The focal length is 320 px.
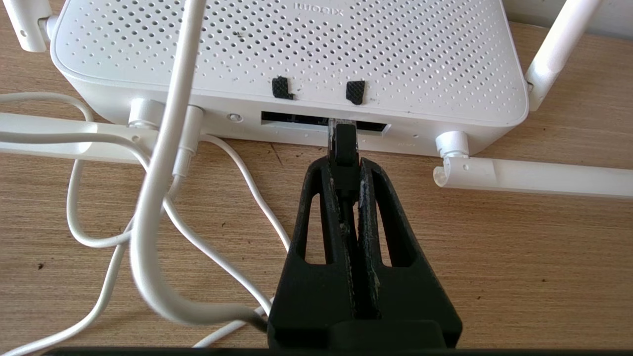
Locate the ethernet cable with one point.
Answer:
[341,143]

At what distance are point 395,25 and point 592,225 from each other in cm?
15.0

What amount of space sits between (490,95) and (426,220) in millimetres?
66

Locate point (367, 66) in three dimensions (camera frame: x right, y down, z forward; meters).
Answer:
(0.024, -0.052, 0.142)

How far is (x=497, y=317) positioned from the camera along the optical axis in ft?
0.472

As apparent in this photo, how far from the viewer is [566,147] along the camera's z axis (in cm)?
18.9

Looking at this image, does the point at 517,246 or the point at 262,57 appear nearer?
the point at 262,57

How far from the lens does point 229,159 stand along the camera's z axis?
0.156 metres

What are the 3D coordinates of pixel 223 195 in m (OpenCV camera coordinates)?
(-0.042, 0.005, 0.148)

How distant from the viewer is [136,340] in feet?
0.398

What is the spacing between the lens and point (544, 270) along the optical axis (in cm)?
15.5

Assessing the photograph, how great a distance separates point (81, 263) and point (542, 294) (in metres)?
0.207

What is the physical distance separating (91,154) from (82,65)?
0.036 metres

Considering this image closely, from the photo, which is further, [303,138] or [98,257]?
[303,138]

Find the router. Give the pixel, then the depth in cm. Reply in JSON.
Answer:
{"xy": [296, 54], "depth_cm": 14.1}

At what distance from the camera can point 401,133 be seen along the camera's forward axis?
0.496 ft

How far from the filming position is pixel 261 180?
15.3 centimetres

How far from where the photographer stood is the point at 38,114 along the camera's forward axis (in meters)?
0.148
